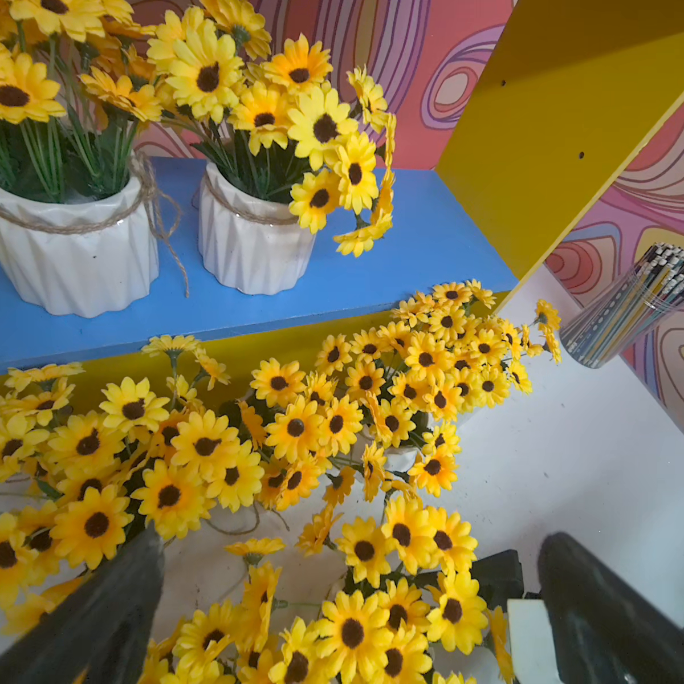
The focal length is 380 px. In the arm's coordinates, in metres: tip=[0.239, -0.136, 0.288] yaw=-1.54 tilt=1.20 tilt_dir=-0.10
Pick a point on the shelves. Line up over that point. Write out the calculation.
Shelves: at (439, 237)
Spot straight below the gripper: (261, 621)
Offset right in the image ≈ 0.153 m
Offset up in the image ≈ 0.345 m
Image right, in the arm's axes = (cos(yaw), sin(yaw)) = (cos(-1.54), sin(-1.54)) = (0.031, -1.000)
Image up, in the arm's axes = (-sin(yaw), cos(yaw)) = (1.000, 0.031)
Move = offset right × image right + offset up × image up = 0.153 × (0.031, -1.000) + 0.345 × (1.000, 0.031) = (0.350, -0.142) m
Goal = tip + move = (0.239, -0.136) + (0.350, -0.142) = (0.589, -0.278) m
Distance to move = √(0.350² + (-0.142)²) = 0.378 m
Already lined up (within 0.02 m)? 0.378 ≥ 0.02, so no
